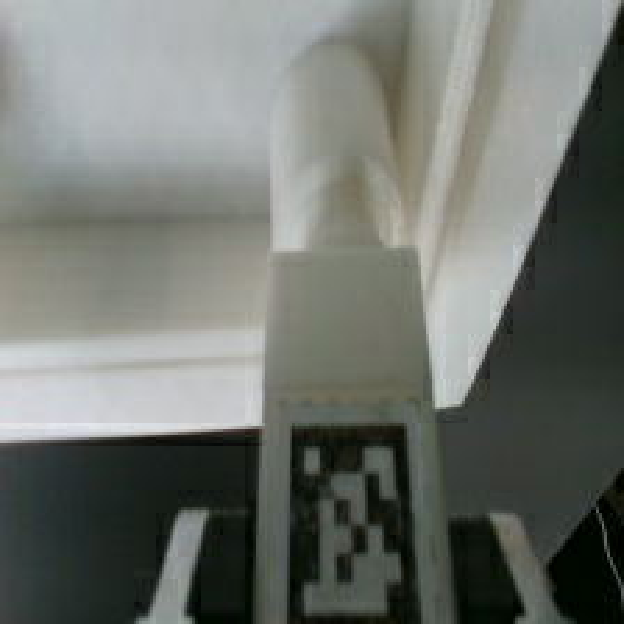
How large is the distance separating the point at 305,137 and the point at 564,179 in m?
0.09

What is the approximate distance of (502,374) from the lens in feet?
0.65

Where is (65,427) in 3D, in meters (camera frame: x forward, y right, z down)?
(0.133, -0.076, 0.021)

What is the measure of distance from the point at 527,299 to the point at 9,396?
0.18 metres

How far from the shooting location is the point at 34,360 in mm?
118

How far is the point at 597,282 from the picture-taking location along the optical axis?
6.83 inches

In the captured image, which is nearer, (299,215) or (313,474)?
(313,474)

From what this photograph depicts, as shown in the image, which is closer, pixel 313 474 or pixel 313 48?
pixel 313 474

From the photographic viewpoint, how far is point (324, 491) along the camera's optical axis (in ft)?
0.23

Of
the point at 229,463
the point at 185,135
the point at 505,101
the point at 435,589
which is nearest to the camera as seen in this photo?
the point at 435,589

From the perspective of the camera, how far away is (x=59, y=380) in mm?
123

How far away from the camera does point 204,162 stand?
12.6 cm

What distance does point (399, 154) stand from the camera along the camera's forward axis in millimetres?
123

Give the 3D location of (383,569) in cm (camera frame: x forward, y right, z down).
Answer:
(6.7, 1.0, 2.2)

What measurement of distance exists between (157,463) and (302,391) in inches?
6.09

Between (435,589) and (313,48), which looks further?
(313,48)

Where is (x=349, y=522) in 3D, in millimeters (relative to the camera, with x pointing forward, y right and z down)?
(68, 5, 19)

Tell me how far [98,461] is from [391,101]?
0.521ft

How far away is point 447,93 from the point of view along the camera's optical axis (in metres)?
0.10

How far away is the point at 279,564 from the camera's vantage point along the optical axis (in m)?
0.07

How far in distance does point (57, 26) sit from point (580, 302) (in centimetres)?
18.7

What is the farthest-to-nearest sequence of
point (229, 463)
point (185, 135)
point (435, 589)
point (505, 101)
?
point (229, 463)
point (185, 135)
point (505, 101)
point (435, 589)
